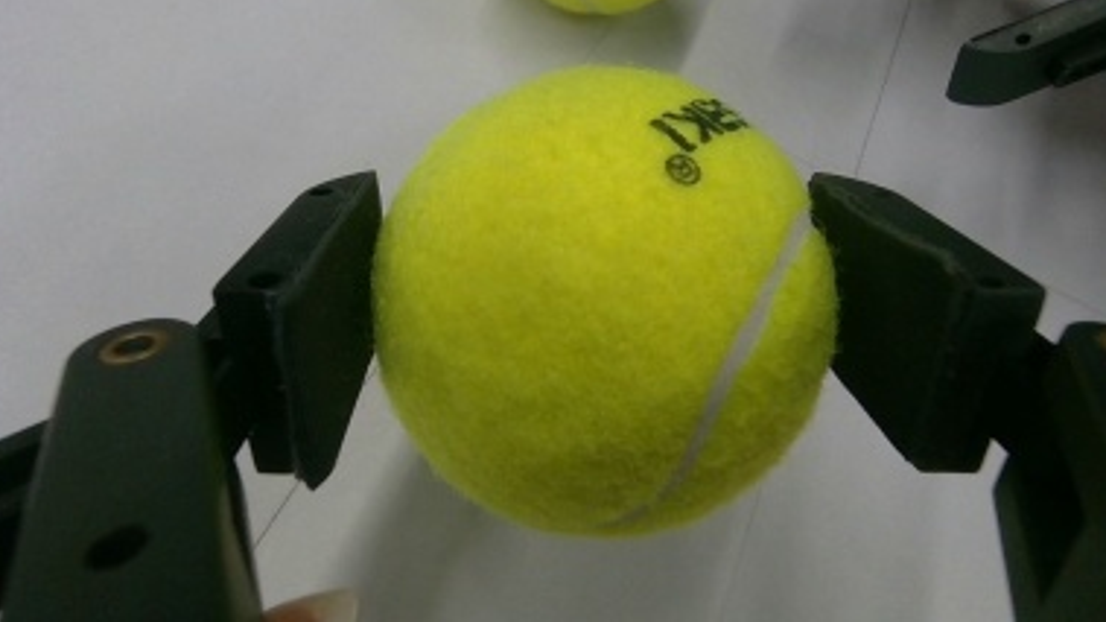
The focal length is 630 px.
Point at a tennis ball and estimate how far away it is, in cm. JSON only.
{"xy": [605, 287], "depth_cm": 7.5}
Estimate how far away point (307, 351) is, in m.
0.08
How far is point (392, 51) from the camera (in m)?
0.19
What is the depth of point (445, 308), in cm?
8.2
